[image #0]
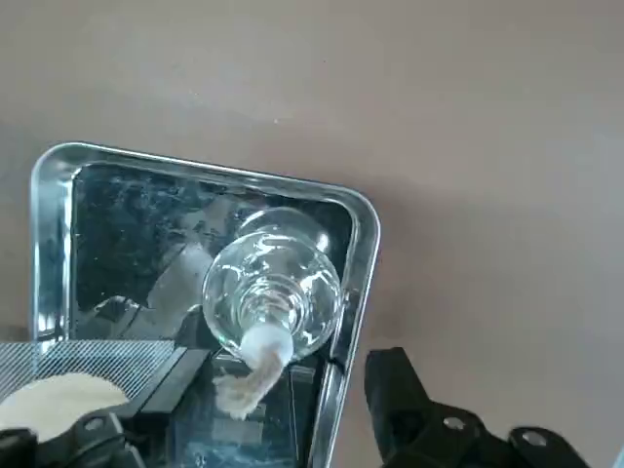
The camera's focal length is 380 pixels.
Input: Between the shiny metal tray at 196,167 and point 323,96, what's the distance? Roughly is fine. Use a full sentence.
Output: Going straight from the shiny metal tray at 196,167 to point 323,96 covers 87 mm.
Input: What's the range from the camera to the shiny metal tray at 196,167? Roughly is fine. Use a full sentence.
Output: From the lens, the shiny metal tray at 196,167 is about 221 mm away.
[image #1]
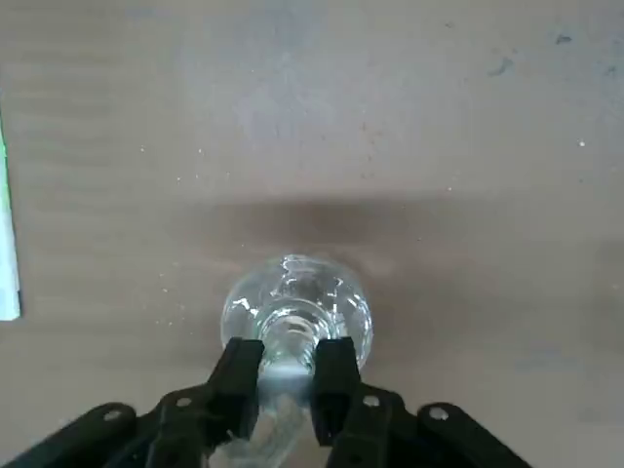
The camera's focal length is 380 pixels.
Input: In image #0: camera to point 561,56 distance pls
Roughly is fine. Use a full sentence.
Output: The range from the camera to point 561,56 is 228 mm.
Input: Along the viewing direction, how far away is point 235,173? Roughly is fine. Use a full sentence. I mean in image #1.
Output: Seen from the camera, point 235,173 lies at a depth of 223 mm.
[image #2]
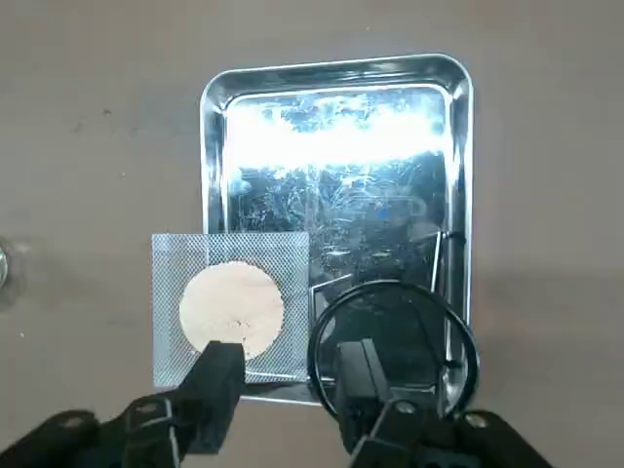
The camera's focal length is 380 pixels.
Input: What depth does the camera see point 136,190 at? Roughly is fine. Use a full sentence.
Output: The depth of point 136,190 is 336 mm.
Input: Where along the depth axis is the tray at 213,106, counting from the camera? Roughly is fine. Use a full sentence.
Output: The tray at 213,106 has a depth from the camera of 302 mm.
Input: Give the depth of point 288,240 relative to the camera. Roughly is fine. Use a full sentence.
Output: The camera is separated from point 288,240 by 308 mm.
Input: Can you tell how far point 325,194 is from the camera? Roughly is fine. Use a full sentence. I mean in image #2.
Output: Point 325,194 sits 303 mm from the camera.
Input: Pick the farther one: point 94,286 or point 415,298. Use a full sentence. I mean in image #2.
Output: Ranking point 94,286 and point 415,298 by depth, the farther comes out as point 94,286.
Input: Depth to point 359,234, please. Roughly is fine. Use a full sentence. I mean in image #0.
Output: From the lens, point 359,234 is about 242 mm away.
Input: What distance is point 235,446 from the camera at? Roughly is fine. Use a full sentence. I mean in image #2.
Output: The depth of point 235,446 is 337 mm.
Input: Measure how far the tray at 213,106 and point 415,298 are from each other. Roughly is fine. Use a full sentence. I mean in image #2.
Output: From the tray at 213,106 to point 415,298 it is 221 mm.
